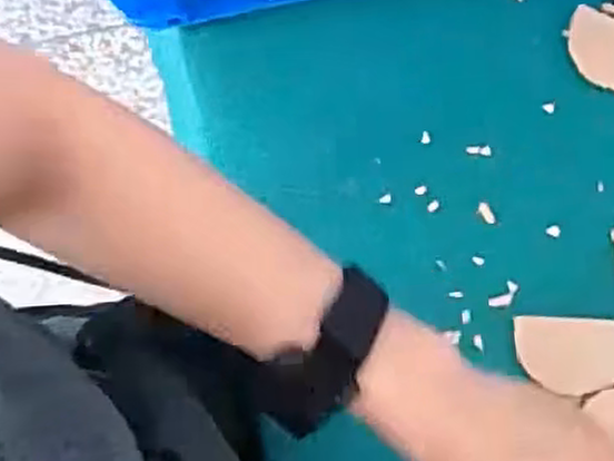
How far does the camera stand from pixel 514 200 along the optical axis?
0.50 meters

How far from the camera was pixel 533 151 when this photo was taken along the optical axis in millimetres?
505

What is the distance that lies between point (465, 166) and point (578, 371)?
0.462 feet

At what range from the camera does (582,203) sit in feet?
1.61

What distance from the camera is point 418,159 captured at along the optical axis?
516mm

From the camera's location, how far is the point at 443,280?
0.50m

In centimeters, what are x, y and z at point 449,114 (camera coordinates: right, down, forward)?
(9.0, -7.3, 52.1)

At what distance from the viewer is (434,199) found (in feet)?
1.67

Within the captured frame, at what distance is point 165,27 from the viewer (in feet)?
1.80

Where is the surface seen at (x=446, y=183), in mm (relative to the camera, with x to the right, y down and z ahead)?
(86, -29, 509)

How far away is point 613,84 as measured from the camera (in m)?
0.50

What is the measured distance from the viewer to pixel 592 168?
49.5 centimetres

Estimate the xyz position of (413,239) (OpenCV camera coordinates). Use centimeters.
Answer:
(6.5, 0.6, 50.6)
